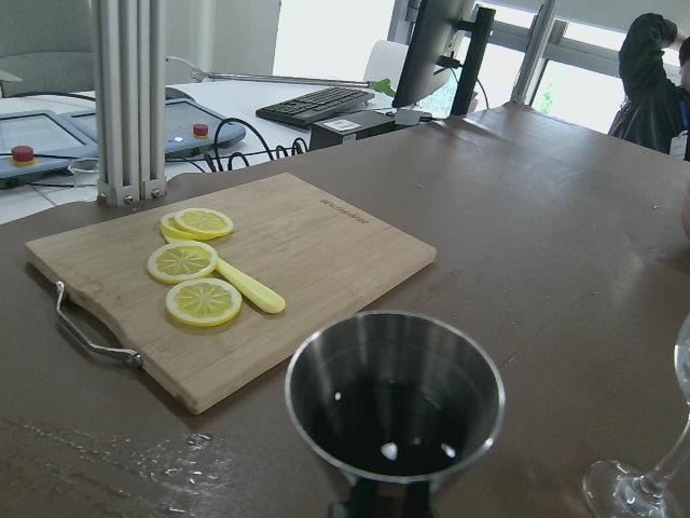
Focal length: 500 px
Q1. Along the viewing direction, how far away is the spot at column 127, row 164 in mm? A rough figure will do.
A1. 524 mm.

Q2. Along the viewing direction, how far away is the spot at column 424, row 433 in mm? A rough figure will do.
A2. 181 mm.

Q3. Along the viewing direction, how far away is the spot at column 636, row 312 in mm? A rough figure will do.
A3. 557 mm.

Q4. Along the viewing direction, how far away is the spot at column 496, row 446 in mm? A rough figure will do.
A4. 359 mm.

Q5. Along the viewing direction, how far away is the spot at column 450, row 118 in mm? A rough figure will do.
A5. 1158 mm.

